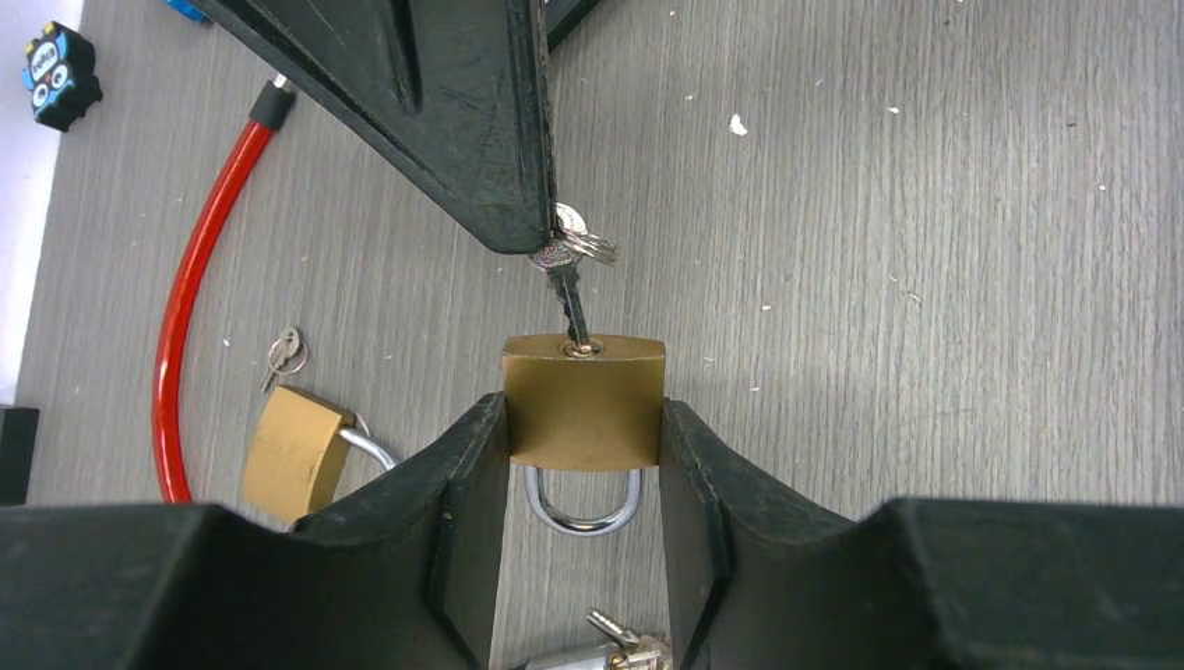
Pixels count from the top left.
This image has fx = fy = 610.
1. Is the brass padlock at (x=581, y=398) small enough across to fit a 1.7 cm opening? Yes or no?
no
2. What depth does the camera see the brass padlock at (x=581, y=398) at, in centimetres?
~13.5 cm
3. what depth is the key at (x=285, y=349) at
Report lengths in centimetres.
~34.6 cm
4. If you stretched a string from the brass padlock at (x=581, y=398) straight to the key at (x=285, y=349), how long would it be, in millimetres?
~275 mm
